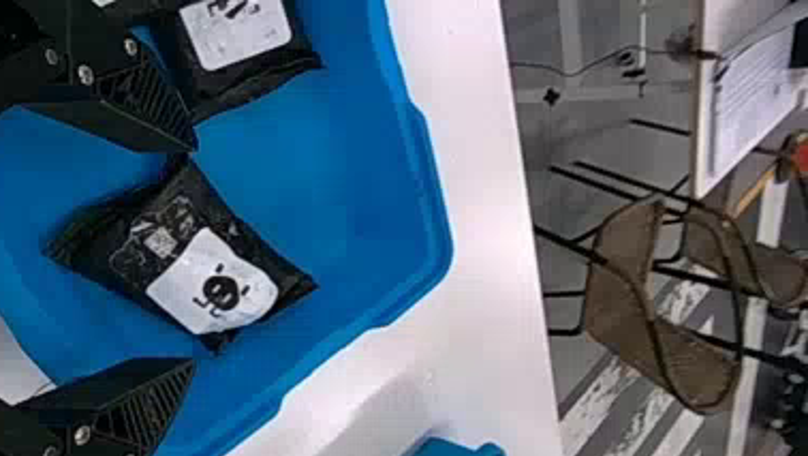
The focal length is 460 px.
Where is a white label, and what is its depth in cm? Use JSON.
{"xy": [214, 292], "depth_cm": 27.6}
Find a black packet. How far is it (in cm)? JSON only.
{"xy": [161, 242], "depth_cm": 25.1}
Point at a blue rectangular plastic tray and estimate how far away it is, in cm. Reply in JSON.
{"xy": [315, 159], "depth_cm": 33.4}
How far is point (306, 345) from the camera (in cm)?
29.7
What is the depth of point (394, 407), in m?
0.457
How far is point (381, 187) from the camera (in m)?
0.330
